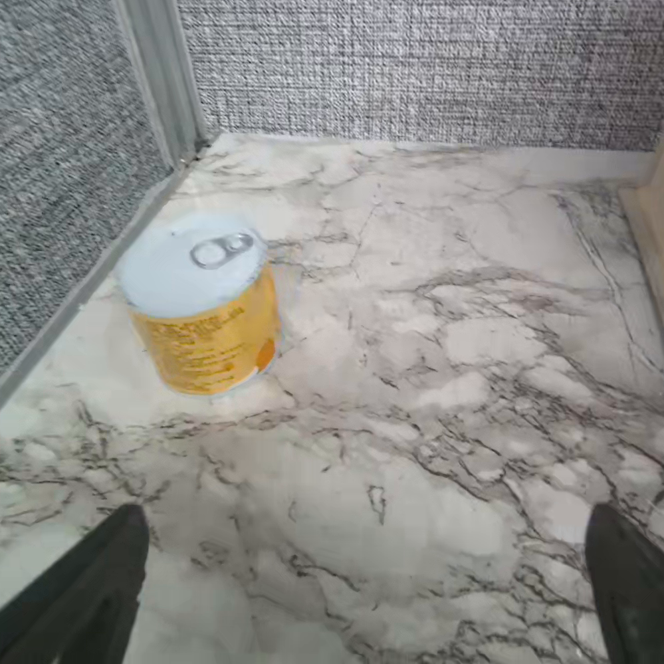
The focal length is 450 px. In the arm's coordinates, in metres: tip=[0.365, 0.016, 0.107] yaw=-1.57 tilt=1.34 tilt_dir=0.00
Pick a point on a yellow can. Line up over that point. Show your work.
Yellow can: pixel (200, 302)
Going straight down, the gripper lands at: (359, 653)
Gap right in the picture ≈ -0.073 m
Gap up in the picture ≈ 0.110 m
Picture right, in the arm's axes = (cos(yaw), sin(yaw)) = (cos(-1.57), sin(-1.57)) = (0.001, -1.000)
Picture up, in the arm's axes = (-sin(yaw), cos(yaw)) = (1.000, 0.001)
Move = gap right × picture right + gap up × picture up = -0.073 × (0.001, -1.000) + 0.110 × (1.000, 0.001) = (0.110, 0.073) m
Target = tip + move = (0.365, 0.016) + (0.110, 0.073) = (0.475, 0.089) m
Length of the move = √(0.110² + 0.073²) = 0.132 m
Lined up to begin with (within 0.02 m)? 0.132 ≥ 0.02, so no
